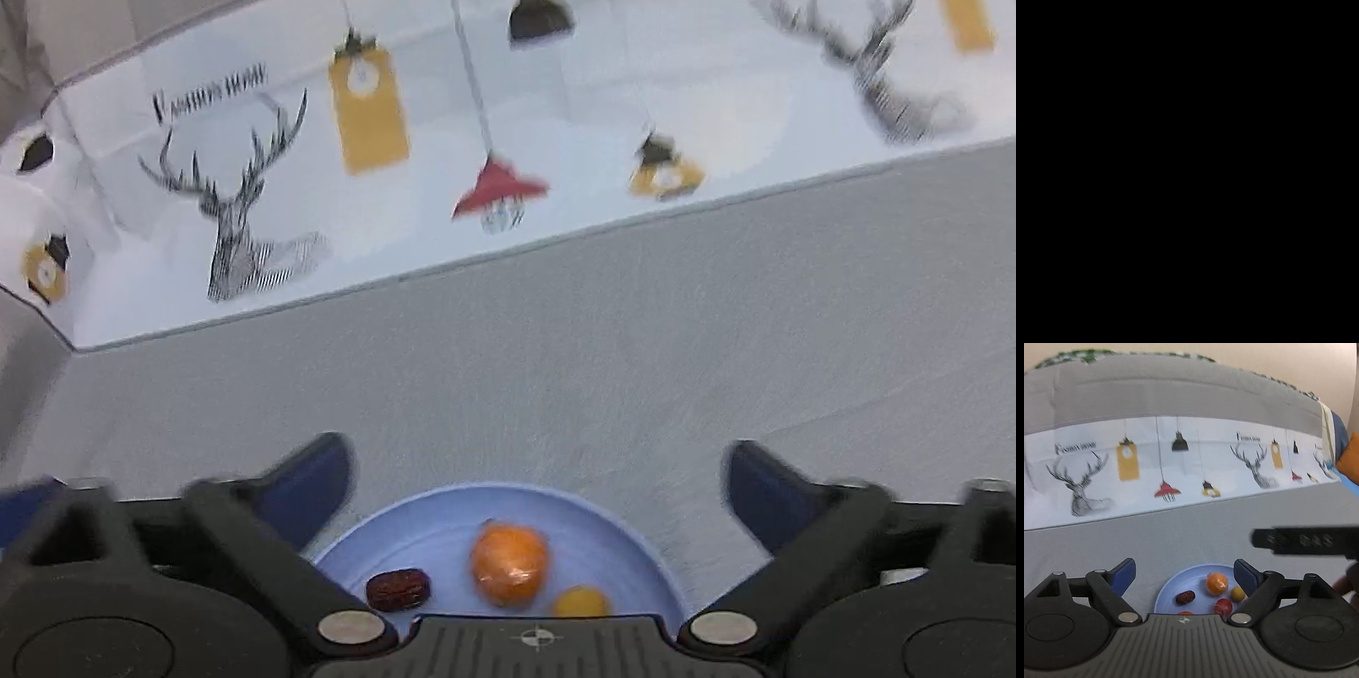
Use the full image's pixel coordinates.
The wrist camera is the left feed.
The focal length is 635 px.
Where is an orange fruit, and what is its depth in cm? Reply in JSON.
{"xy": [509, 562], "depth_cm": 25.9}
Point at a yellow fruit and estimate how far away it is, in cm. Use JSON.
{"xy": [581, 602], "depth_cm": 24.7}
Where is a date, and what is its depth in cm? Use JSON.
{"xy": [399, 588], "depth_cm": 27.1}
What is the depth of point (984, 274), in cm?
35.4
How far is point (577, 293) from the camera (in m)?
0.43
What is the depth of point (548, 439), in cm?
34.4
